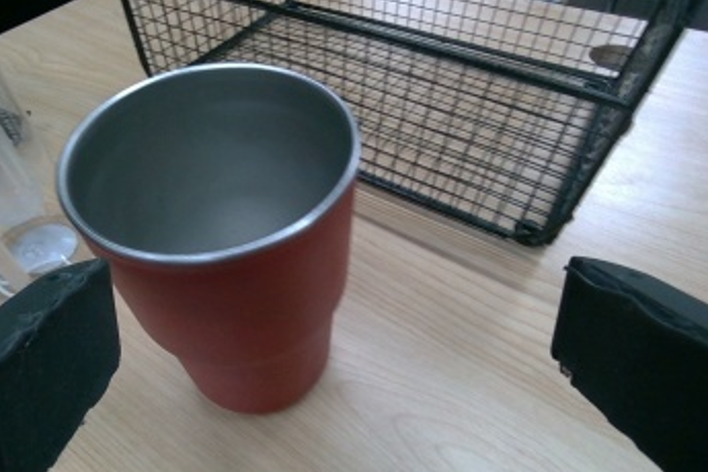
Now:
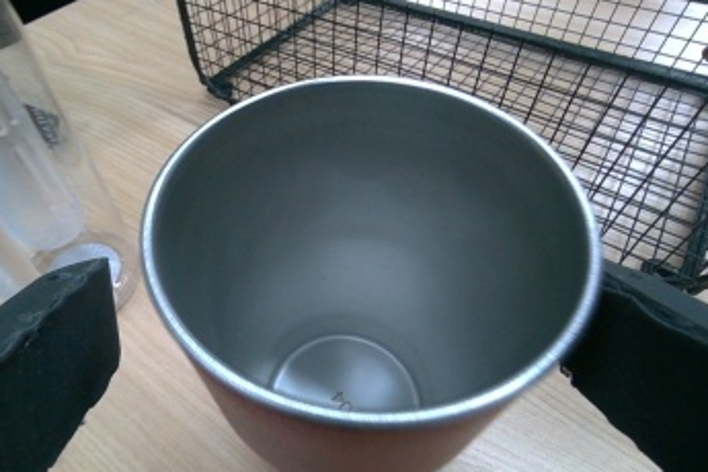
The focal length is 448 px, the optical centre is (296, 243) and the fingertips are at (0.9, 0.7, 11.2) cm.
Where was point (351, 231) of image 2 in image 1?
[240, 187]
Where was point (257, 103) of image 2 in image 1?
[150, 85]
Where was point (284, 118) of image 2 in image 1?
[168, 97]
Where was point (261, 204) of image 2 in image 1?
[163, 167]
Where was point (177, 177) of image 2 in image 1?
[83, 144]
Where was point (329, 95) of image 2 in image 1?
[203, 79]
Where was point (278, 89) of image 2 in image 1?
[163, 76]
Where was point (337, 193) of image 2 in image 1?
[226, 159]
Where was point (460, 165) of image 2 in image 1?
[306, 129]
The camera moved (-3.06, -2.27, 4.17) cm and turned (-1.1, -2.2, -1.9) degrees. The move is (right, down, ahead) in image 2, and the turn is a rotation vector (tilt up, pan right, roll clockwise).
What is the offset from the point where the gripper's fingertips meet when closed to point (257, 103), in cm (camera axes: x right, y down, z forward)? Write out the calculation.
In image 1: (150, 85)
Lens distortion: small
Without the rotation = (150, 85) rotated by (1.1, 2.2, 1.9) degrees = (173, 73)
Shift in x = 173 − 257 = -84 px
Pixels from centre = 173 − 296 = -123 px
Depth = (focal length × move right − pixels from centre × move ahead) ÷ shift = (448 × (-3.06) − (-123) × 4.17) ÷ (-84) = (-1370.88 − (-512.91)) ÷ (-84) = -857.97 ÷ (-84) = 10.2 cm
Right of the camera = (x − centre x) × depth ÷ focal length = (257 − 296) × 10.2 ÷ 448 = -0.9 cm
Down from the camera = (y − centre y) × depth ÷ focal length = (103 − 243) × 10.2 ÷ 448 = -3.2 cm
From the fingertips = (right, down, depth) − fingertips = (-0.9, -3.2, 10.2) − (0.9, 0.7, 11.2) = (-1.8, -3.9, -1.0) cm
Is that point where the fingertips would close? no
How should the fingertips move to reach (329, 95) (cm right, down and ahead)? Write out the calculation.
In image 1: (203, 79)
Lens distortion: small
Without the rotation = (203, 79) rotated by (1.1, 2.2, 1.9) degrees = (226, 68)
Shift in x = 226 − 329 = -103 px
Pixels from centre = 226 − 296 = -70 px
Depth = (focal length × move right − pixels from centre × move ahead) ÷ shift = (448 × (-3.06) − (-70) × 4.17) ÷ (-103) = (-1370.88 − (-291.9)) ÷ (-103) = -1078.98 ÷ (-103) = 10.5 cm
Right of the camera = (x − centre x) × depth ÷ focal length = (329 − 296) × 10.5 ÷ 448 = 0.8 cm
Down from the camera = (y − centre y) × depth ÷ focal length = (95 − 243) × 10.5 ÷ 448 = -3.5 cm
From the fingertips = (right, down, depth) − fingertips = (0.8, -3.5, 10.5) − (0.9, 0.7, 11.2) = (-0.1, -4.2, -0.7) cm
Is that point where the fingertips would close? no
